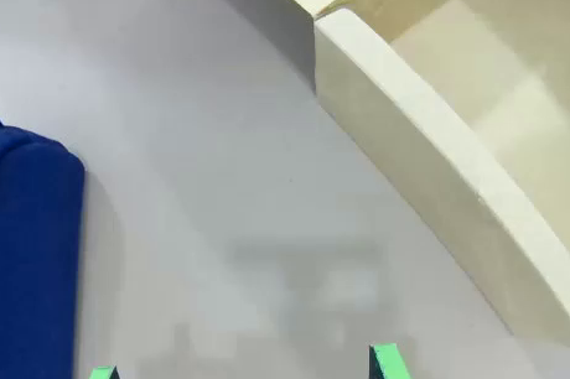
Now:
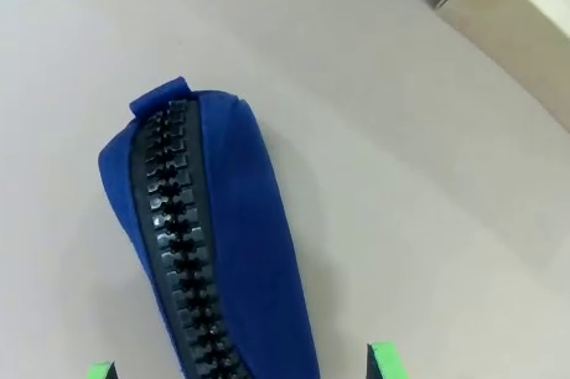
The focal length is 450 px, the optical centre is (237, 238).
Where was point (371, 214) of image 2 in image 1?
[165, 301]
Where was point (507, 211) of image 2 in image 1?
[339, 353]
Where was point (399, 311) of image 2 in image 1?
out of view
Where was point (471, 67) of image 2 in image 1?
[342, 170]
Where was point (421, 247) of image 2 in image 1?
[212, 357]
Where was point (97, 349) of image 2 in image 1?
out of view
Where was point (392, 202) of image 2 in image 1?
[192, 296]
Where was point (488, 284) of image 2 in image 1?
out of view
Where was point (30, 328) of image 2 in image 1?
out of view
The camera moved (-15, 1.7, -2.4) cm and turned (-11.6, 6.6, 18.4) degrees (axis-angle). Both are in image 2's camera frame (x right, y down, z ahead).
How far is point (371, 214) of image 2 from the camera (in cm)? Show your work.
Same point in image 1: (165, 301)
Lens distortion: small
Corrected for the turn = (165, 301) rotated by (11.6, -6.6, -18.4) degrees = (122, 239)
Disparity in x = 122 - 371 = -249 px
Pixels from centre = 122 - 237 = -115 px
Depth = (focal length * move right - pixels from centre * move ahead) / disparity = (450 * (-15) - (-115) * (-2.4)) / (-249) = (-6750 - 276) / (-249) = -7026 / (-249) = 28.2 cm
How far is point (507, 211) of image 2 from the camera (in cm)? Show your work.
Same point in image 1: (339, 353)
Lens distortion: too large to triangulate
Depth ~ 27.4 cm
